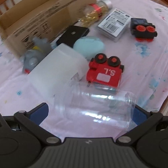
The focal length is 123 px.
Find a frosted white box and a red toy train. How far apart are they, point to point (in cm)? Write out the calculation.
Frosted white box: pixel (57, 69), depth ≈ 17.0 cm
Red toy train: pixel (104, 72), depth ≈ 17.0 cm
Gap across the image ≈ 6.7 cm
Depth gap = 17.0 - 17.0 = 0.0 cm
Distance = sqrt(gap across the image^2 + depth gap^2) = sqrt(6.7^2 + 0.0^2) = 6.7 cm
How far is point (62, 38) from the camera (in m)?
0.255
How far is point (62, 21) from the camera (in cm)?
25.6
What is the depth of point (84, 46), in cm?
21.3
